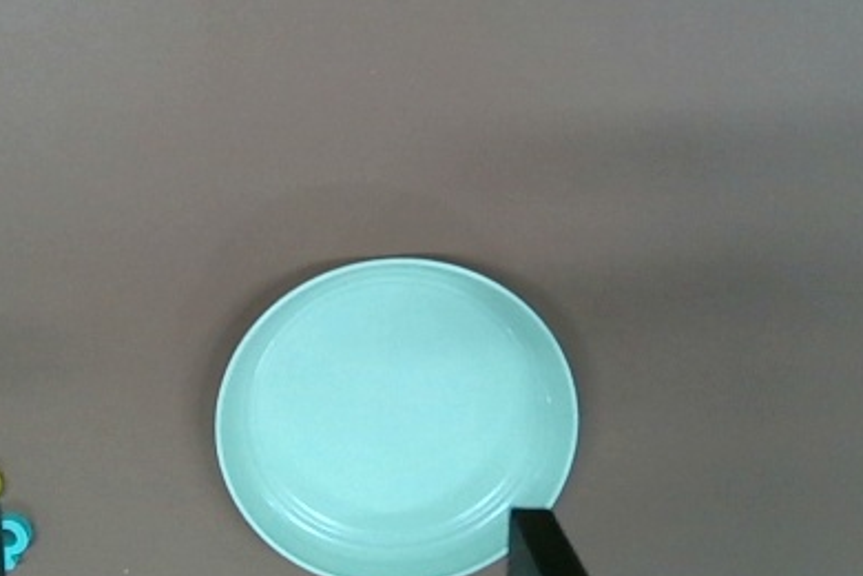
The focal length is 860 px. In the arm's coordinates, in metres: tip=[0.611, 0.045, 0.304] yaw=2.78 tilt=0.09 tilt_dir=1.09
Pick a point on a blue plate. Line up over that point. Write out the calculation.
Blue plate: at (394, 408)
Going straight down, the gripper lands at: (299, 210)
Gap right in the image ≈ 0.051 m
Gap up in the image ≈ -0.115 m
Image right, in the arm's axes = (cos(yaw), sin(yaw)) = (cos(2.78), sin(2.78)) = (-0.935, 0.354)
Image up, in the arm's axes = (-sin(yaw), cos(yaw)) = (-0.354, -0.935)
Move = gap right × image right + gap up × image up = 0.051 × (-0.935, 0.354) + (-0.115) × (-0.354, -0.935) = (-0.007, 0.126) m
Goal = tip + move = (0.611, 0.045) + (-0.007, 0.126) = (0.604, 0.171) m
Distance to move = √((-0.007)² + 0.126²) = 0.126 m
Lined up before the move (within 0.02 m)? 0.126 ≥ 0.02, so no
